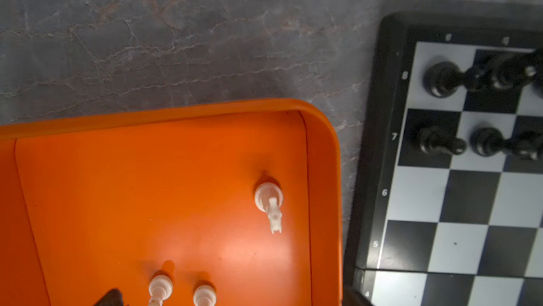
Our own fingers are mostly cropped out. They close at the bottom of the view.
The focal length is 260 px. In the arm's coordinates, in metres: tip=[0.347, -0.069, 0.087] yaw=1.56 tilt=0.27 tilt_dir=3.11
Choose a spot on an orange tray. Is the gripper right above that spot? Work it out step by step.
Orange tray: at (59, 209)
Going straight down, the gripper lands at: (230, 208)
Offset right in the image ≈ -0.112 m
Offset up in the image ≈ 0.001 m
Image right, in the arm's axes = (cos(yaw), sin(yaw)) = (cos(1.56), sin(1.56)) = (0.011, 1.000)
Image up, in the arm's axes = (-sin(yaw), cos(yaw)) = (-1.000, 0.011)
Move = offset right * image right + offset up * image up = -0.112 * (0.011, 1.000) + 0.001 * (-1.000, 0.011) = (-0.002, -0.112) m
Target = tip + move = (0.347, -0.069) + (-0.002, -0.112) = (0.345, -0.181) m
Length of the move = sqrt((-0.002)^2 + (-0.112)^2) = 0.112 m
Lined up (within 0.02 m)? 0.112 >= 0.02, so no
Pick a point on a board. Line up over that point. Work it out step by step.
Board: at (478, 256)
Going straight down, the gripper lands at: (230, 208)
Offset right in the image ≈ 0.156 m
Offset up in the image ≈ -0.026 m
Image right, in the arm's axes = (cos(yaw), sin(yaw)) = (cos(1.56), sin(1.56)) = (0.011, 1.000)
Image up, in the arm's axes = (-sin(yaw), cos(yaw)) = (-1.000, 0.011)
Move = offset right * image right + offset up * image up = 0.156 * (0.011, 1.000) + (-0.026) * (-1.000, 0.011) = (0.028, 0.156) m
Target = tip + move = (0.347, -0.069) + (0.028, 0.156) = (0.375, 0.087) m
Length of the move = sqrt(0.028^2 + 0.156^2) = 0.158 m
Already lined up (within 0.02 m)? 0.158 >= 0.02, so no
